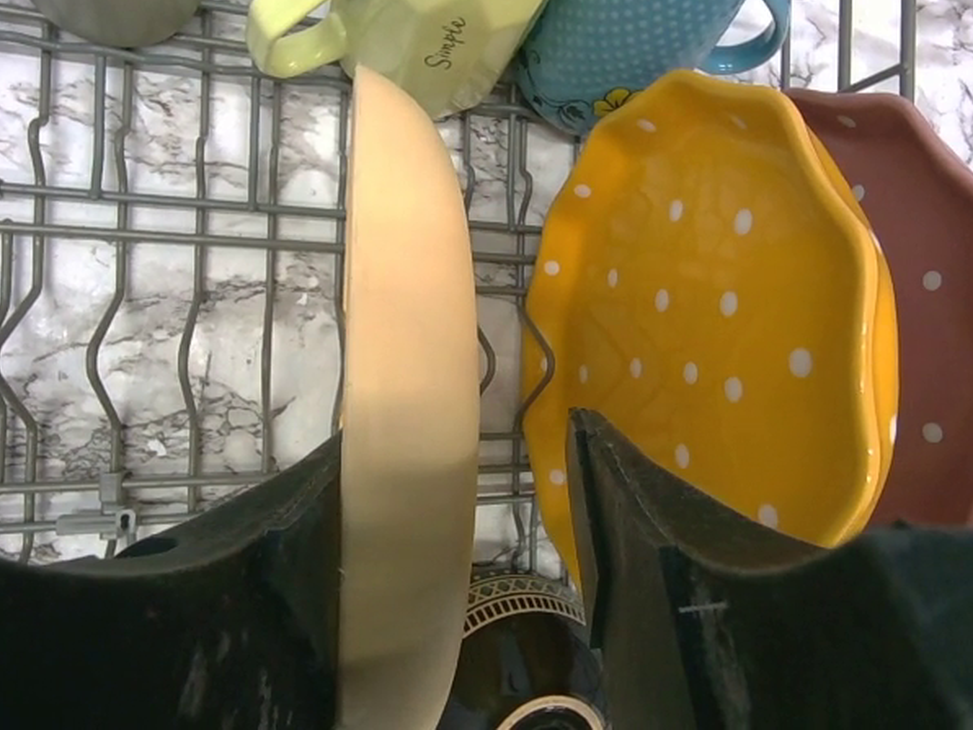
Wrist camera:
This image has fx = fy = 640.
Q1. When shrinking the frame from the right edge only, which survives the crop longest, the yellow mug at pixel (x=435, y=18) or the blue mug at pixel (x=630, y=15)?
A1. the yellow mug

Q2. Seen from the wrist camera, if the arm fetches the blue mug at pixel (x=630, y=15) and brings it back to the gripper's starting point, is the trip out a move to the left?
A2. no

